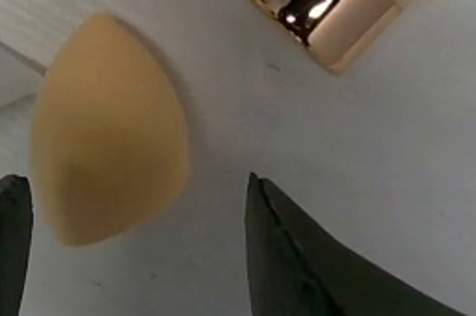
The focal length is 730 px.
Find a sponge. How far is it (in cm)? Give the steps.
Position in the image: (112, 164)
Opposite edges: (109, 17), (109, 237)
Span in pixels = 237 − 17 = 220 px
Real span ≈ 5.5 cm
Distance = focal length × real span ÷ span in pixels = 730 × 5.5 ÷ 220 = 18.2 cm
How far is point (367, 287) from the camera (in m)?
0.090
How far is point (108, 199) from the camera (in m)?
0.176
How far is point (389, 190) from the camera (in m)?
0.206
